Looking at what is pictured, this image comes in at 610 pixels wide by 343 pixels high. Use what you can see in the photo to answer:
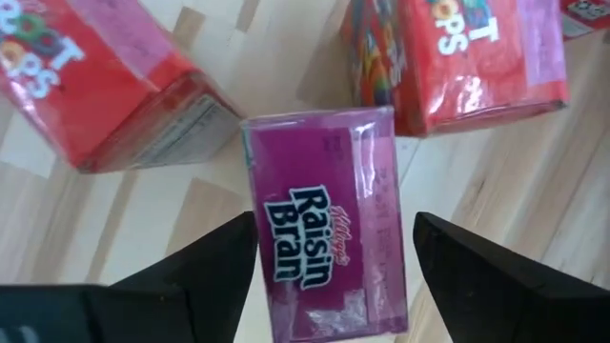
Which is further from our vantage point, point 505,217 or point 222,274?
point 505,217

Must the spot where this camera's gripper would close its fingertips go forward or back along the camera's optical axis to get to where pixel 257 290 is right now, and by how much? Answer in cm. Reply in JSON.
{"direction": "forward", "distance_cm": 9.8}

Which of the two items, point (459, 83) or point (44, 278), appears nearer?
point (459, 83)

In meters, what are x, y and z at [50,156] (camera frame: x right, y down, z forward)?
(-0.161, -0.010, 0.193)

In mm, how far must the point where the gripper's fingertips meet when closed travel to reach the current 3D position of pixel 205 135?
71

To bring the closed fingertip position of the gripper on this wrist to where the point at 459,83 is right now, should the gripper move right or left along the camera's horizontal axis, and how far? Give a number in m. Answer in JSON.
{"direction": "right", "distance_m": 0.033}

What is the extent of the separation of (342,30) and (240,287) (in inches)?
6.43

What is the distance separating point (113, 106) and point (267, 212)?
0.05 m

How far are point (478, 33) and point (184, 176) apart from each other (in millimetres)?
175

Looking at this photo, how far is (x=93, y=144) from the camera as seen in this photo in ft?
0.27

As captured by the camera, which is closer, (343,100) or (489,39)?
(489,39)

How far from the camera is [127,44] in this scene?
81mm

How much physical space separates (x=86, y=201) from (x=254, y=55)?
142 mm

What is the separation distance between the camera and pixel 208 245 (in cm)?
7.7

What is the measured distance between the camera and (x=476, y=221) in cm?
21.3

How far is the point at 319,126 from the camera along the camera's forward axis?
8.5 centimetres

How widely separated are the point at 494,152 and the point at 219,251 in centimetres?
20.3

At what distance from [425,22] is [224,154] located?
14.5cm

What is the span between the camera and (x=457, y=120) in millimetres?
88

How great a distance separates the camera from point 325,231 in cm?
8.7

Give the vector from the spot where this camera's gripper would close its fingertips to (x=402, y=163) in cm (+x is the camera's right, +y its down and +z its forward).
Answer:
(5.4, -2.5, 9.6)

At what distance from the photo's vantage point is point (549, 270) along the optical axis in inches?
2.58

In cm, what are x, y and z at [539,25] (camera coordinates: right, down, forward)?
(6.5, -4.1, 8.5)

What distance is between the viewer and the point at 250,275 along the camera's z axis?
9.7 cm

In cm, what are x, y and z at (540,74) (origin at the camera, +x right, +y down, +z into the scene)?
(6.6, -2.8, 8.6)
